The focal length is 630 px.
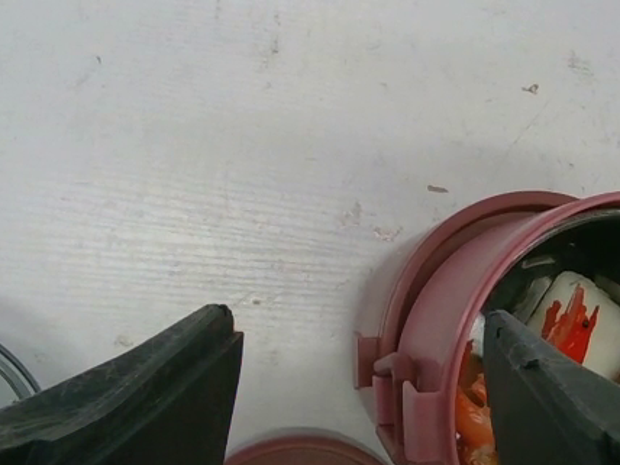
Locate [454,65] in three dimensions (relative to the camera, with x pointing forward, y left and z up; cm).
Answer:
(38.1, -8.9, 10.3)

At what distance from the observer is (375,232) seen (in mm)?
362

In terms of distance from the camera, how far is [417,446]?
190mm

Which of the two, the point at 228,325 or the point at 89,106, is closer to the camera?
the point at 228,325

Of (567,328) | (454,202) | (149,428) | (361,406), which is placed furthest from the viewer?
(454,202)

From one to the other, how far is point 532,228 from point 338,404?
0.613ft

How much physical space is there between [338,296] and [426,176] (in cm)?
8.9

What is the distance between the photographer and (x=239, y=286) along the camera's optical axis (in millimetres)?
350

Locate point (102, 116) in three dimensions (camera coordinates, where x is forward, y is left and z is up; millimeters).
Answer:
(355, 111, 63)

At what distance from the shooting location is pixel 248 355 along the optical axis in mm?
345

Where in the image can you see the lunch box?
[428,357]

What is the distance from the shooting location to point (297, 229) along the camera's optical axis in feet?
1.173

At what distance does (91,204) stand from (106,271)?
0.036 metres

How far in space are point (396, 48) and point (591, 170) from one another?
14.5 cm

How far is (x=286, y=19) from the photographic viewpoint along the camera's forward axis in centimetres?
37.4

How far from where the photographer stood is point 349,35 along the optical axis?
37.7 cm

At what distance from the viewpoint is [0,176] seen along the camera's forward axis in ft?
1.132

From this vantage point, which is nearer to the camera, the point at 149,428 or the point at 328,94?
the point at 149,428
